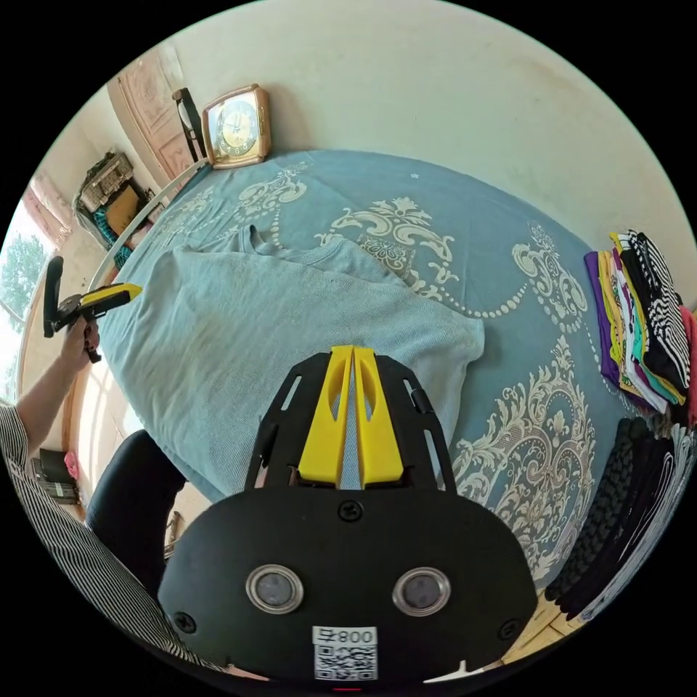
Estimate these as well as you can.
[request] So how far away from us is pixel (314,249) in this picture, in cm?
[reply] Roughly 37.2 cm.
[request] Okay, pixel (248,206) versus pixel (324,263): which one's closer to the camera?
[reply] Pixel (324,263).
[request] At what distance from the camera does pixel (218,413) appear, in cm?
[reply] Roughly 25.5 cm.
